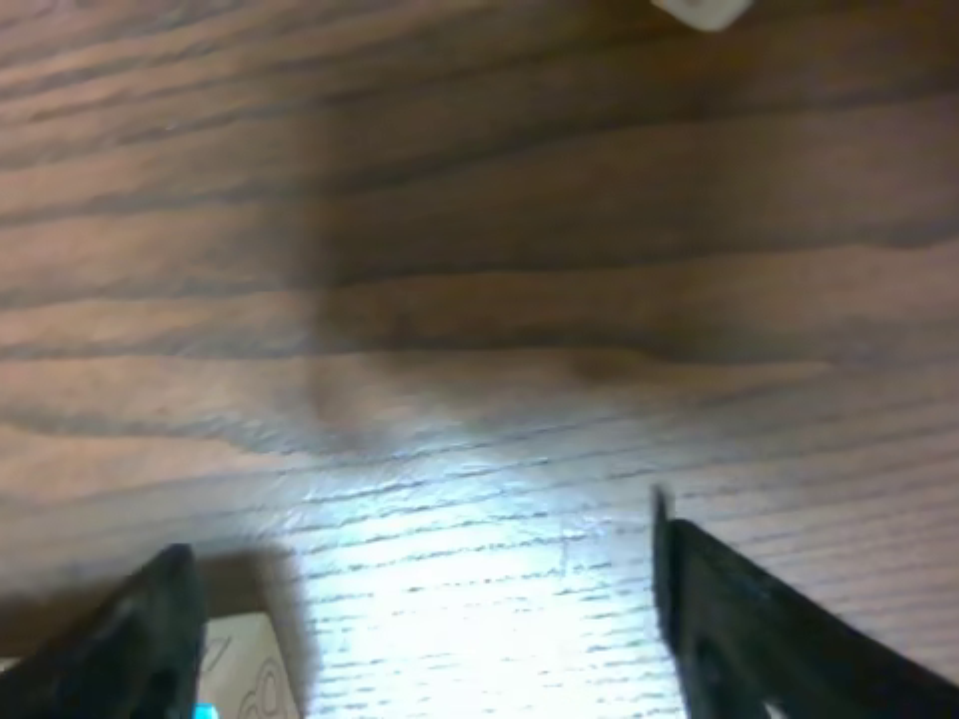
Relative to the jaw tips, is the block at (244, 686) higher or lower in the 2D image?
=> Lower.
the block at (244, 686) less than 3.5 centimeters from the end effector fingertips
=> No.
